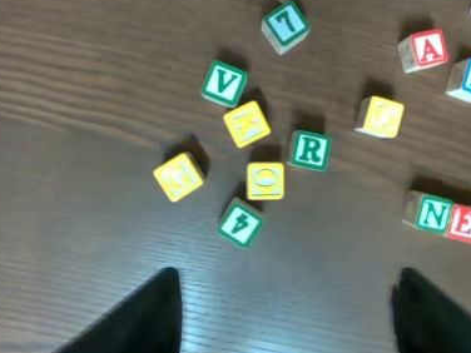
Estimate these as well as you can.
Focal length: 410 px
remaining stroke from the jaw tips to the yellow block near 247,125: 24 cm
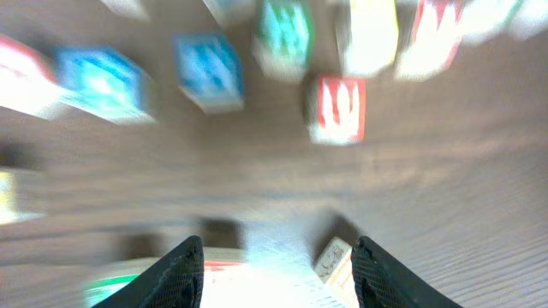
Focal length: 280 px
remaining stroke from the jaw tips to the block near 284,30: 12 cm
